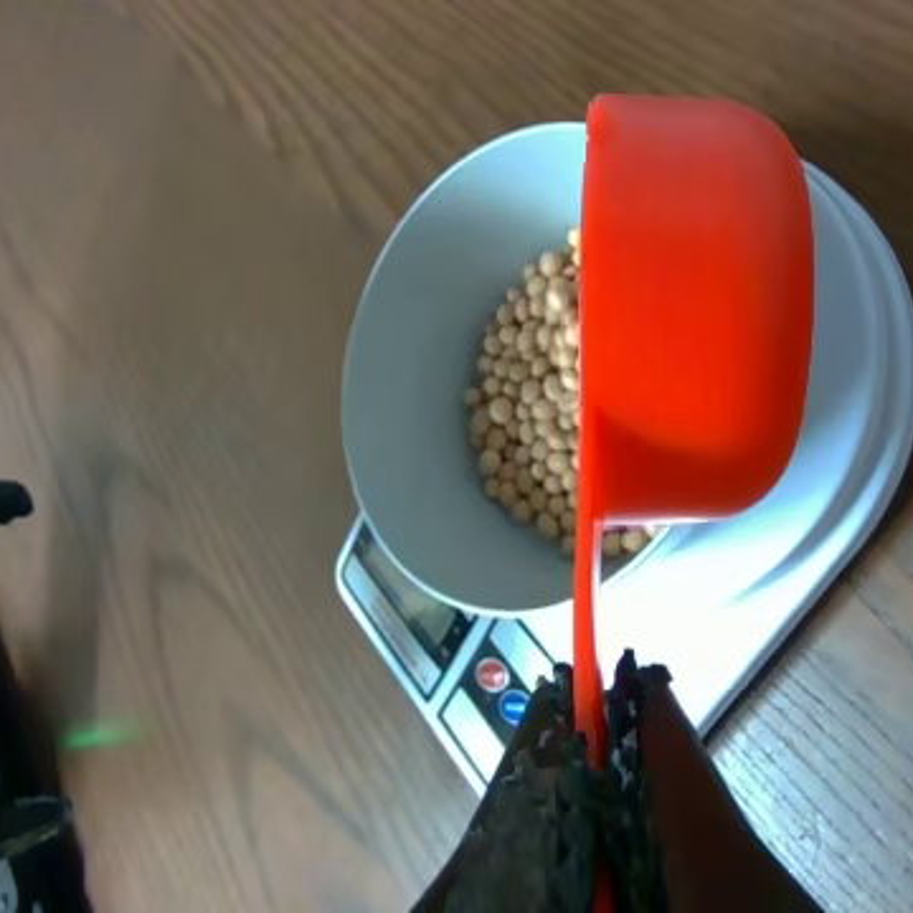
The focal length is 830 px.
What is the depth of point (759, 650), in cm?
21.8
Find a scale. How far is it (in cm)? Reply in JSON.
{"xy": [701, 609], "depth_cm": 21.6}
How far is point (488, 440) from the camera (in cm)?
24.4
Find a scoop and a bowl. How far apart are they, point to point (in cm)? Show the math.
Scoop: pixel (696, 206), depth ≈ 9.6 cm
Bowl: pixel (493, 214), depth ≈ 22.6 cm
Difference in the image plane ≈ 5.2 cm
Depth difference = 22.6 − 9.6 = 13.0 cm
Distance = √(difference in the image plane² + depth difference²) = √(5.2² + 13.0²) = 14.0 cm
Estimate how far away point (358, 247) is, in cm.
36.1
